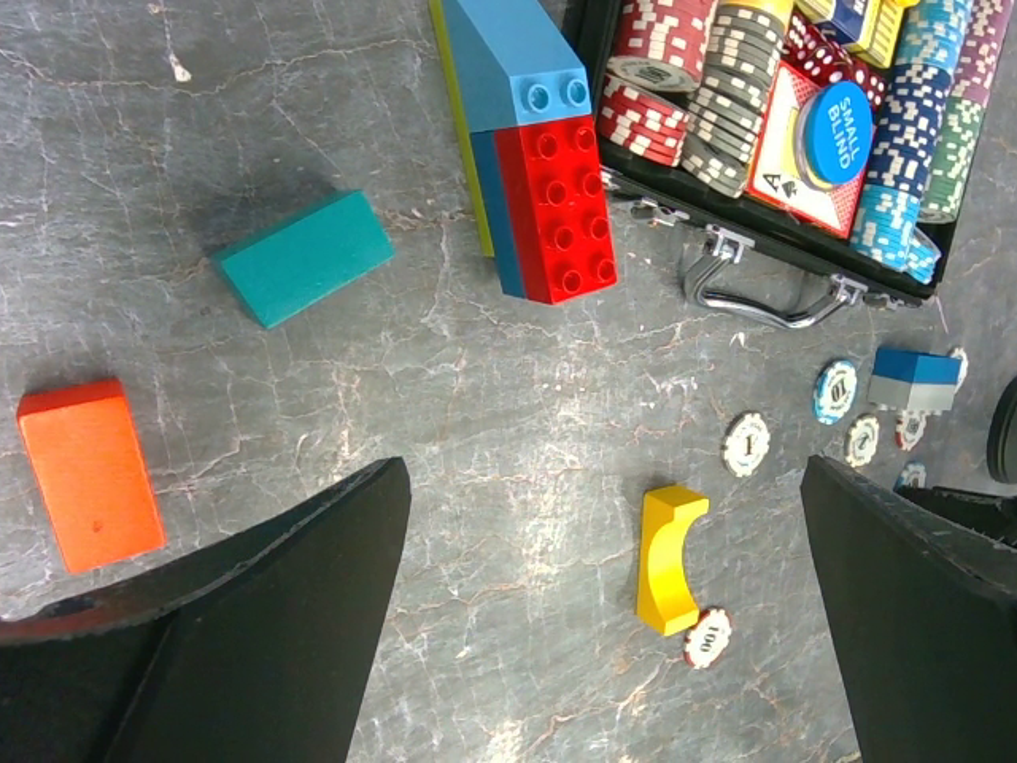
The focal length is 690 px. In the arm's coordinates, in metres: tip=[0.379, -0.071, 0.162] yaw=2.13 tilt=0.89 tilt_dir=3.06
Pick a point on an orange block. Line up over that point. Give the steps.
Orange block: at (75, 422)
Spot straight below the gripper: (374, 368)
Error right in the image ≈ -0.093 m
Error up in the image ≈ -0.002 m
Image right, in the arm's axes = (cos(yaw), sin(yaw)) = (cos(2.13), sin(2.13)) = (-0.531, 0.848)
Image up, in the arm's axes = (-sin(yaw), cos(yaw)) = (-0.848, -0.531)
Move = error right × image right + error up × image up = -0.093 × (-0.531, 0.848) + (-0.002) × (-0.848, -0.531) = (0.051, -0.078) m
Target = tip + move = (0.379, -0.071) + (0.051, -0.078) = (0.430, -0.149) m
Distance to move = √(0.051² + (-0.078)²) = 0.093 m
Lined up to begin with (within 0.02 m)? 0.093 ≥ 0.02, so no
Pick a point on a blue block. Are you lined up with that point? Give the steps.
Blue block: at (520, 70)
Spot straight below the gripper: (374, 368)
Error right in the image ≈ 0.038 m
Error up in the image ≈ 0.105 m
Image right, in the arm's axes = (cos(yaw), sin(yaw)) = (cos(2.13), sin(2.13)) = (-0.531, 0.848)
Image up, in the arm's axes = (-sin(yaw), cos(yaw)) = (-0.848, -0.531)
Move = error right × image right + error up × image up = 0.038 × (-0.531, 0.848) + 0.105 × (-0.848, -0.531) = (-0.109, -0.024) m
Target = tip + move = (0.379, -0.071) + (-0.109, -0.024) = (0.270, -0.095) m
Distance to move = √((-0.109)² + (-0.024)²) = 0.112 m
Lined up (within 0.02 m)? 0.112 ≥ 0.02, so no
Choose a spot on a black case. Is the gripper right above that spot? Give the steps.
Black case: at (796, 242)
Spot straight below the gripper: (374, 368)
Error right in the image ≈ 0.217 m
Error up in the image ≈ 0.048 m
Image right, in the arm's axes = (cos(yaw), sin(yaw)) = (cos(2.13), sin(2.13)) = (-0.531, 0.848)
Image up, in the arm's axes = (-sin(yaw), cos(yaw)) = (-0.848, -0.531)
Move = error right × image right + error up × image up = 0.217 × (-0.531, 0.848) + 0.048 × (-0.848, -0.531) = (-0.156, 0.159) m
Target = tip + move = (0.379, -0.071) + (-0.156, 0.159) = (0.223, 0.088) m
Distance to move = √((-0.156)² + 0.159²) = 0.223 m
Lined up (within 0.02 m)? 0.223 ≥ 0.02, so no
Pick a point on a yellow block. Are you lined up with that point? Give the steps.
Yellow block: at (674, 507)
Spot straight below the gripper: (374, 368)
Error right in the image ≈ 0.145 m
Error up in the image ≈ -0.087 m
Image right, in the arm's axes = (cos(yaw), sin(yaw)) = (cos(2.13), sin(2.13)) = (-0.531, 0.848)
Image up, in the arm's axes = (-sin(yaw), cos(yaw)) = (-0.848, -0.531)
Move = error right × image right + error up × image up = 0.145 × (-0.531, 0.848) + (-0.087) × (-0.848, -0.531) = (-0.003, 0.169) m
Target = tip + move = (0.379, -0.071) + (-0.003, 0.169) = (0.376, 0.098) m
Distance to move = √((-0.003)² + 0.169²) = 0.169 m
Lined up (within 0.02 m)? 0.169 ≥ 0.02, so no
